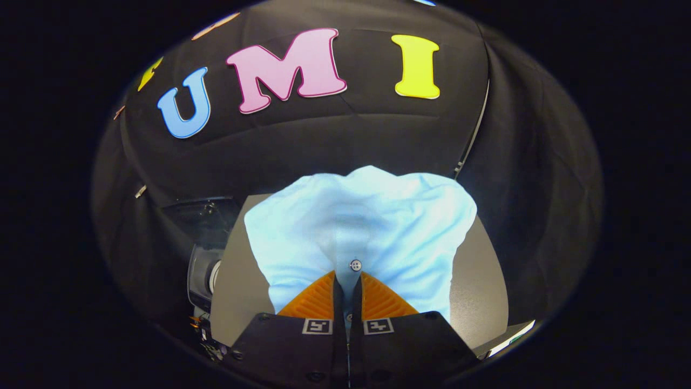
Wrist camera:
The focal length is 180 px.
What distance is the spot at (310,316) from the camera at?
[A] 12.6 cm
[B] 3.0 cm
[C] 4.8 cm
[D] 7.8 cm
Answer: [D]
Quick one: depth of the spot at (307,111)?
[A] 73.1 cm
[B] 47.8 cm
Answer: [B]
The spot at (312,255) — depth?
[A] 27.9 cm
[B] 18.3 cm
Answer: [B]
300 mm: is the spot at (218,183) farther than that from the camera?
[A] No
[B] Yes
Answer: [B]
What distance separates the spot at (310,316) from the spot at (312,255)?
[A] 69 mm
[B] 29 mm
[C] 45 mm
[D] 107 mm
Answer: [D]
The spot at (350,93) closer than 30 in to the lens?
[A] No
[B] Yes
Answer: [B]
